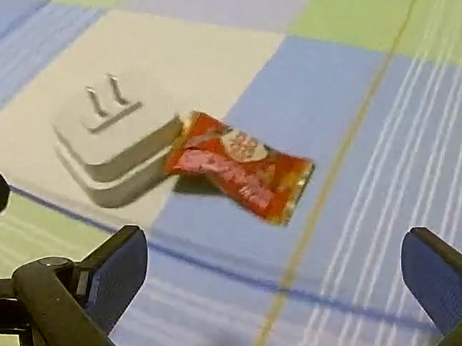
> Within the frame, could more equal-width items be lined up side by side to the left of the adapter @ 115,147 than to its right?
No
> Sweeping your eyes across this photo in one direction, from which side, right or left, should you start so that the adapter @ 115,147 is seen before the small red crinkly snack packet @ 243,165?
Left
